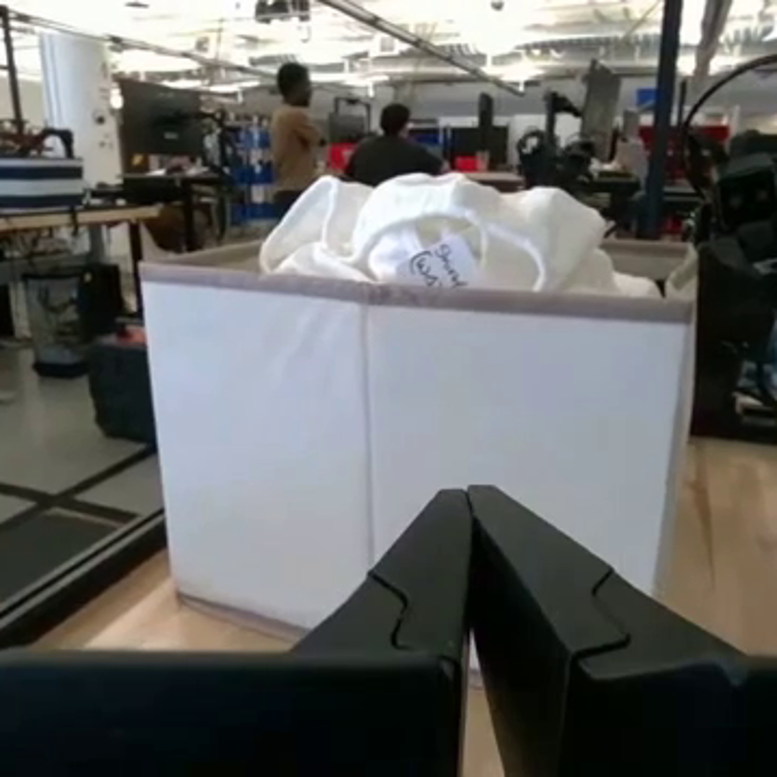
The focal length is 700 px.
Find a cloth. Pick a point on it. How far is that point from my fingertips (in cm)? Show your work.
Where the fingertips would meet: pixel (470, 518), depth ≈ 11.0 cm
Cloth: pixel (431, 230), depth ≈ 37.5 cm
Forward = object depth - fingertip depth = 37.5 - 11.0 = 26.5 cm
Right of the fingertips ≈ 0.4 cm
Down from the fingertips ≈ -10.7 cm
Straight-line distance = sqrt(forward^2 + right^2 + down^2) = sqrt(26.5^2 + 0.4^2 + (-10.7)^2) = 28.6 cm
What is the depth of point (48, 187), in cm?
318.0
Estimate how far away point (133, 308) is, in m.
3.802
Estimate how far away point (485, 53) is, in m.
4.839
